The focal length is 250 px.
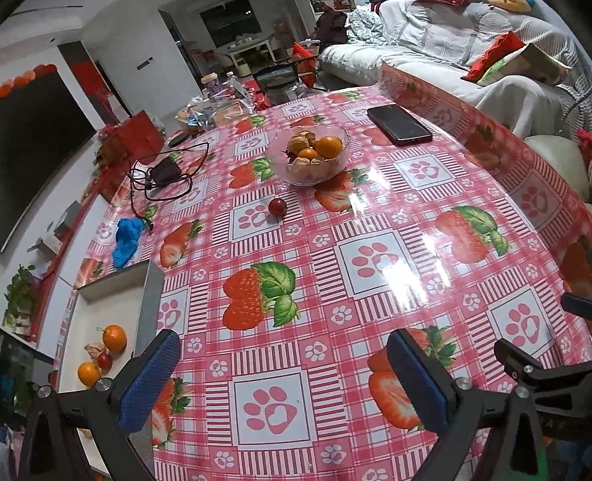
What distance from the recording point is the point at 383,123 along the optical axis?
15.83 inches

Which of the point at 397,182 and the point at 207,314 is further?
the point at 397,182

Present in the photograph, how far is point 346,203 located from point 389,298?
0.136 m

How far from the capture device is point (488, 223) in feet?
0.747

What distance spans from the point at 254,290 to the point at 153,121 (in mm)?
3311

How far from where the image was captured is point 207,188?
1.380 ft

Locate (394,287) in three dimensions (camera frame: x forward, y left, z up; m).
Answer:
(0.217, -0.094, -0.043)

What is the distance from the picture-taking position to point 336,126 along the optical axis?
1.143 feet

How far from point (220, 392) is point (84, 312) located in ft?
1.082

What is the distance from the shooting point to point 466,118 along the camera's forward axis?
0.314m

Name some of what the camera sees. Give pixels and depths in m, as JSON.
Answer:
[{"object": "cherry tomato", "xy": [277, 206], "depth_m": 0.309}, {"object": "bowl", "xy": [309, 154], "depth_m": 0.337}, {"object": "bench", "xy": [409, 235], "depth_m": 0.250}, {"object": "phone", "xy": [399, 125], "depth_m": 0.386}, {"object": "tray", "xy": [104, 292], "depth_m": 0.319}]

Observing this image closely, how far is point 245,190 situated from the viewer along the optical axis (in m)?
0.381

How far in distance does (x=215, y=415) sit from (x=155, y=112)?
4.894 meters

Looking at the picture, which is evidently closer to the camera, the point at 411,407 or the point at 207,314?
the point at 411,407

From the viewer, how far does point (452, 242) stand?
22.8cm

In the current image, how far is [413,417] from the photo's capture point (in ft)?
0.455

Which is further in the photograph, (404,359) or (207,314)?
(207,314)

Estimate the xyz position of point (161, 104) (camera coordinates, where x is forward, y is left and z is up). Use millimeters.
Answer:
(3493, 2376, 2549)
